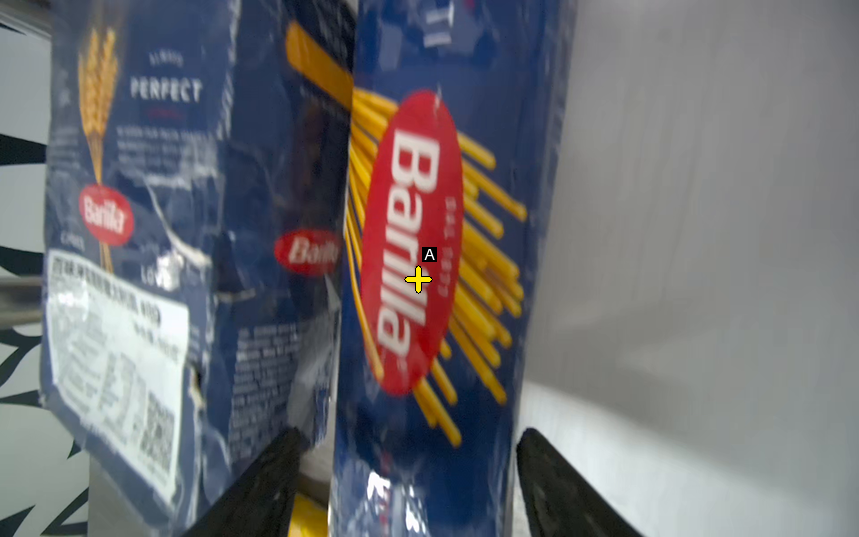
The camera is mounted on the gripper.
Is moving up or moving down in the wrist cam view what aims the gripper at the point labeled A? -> Up
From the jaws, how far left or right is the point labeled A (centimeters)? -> Right by 0.3 cm
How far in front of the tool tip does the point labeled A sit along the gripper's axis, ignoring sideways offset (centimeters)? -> 1.7 cm
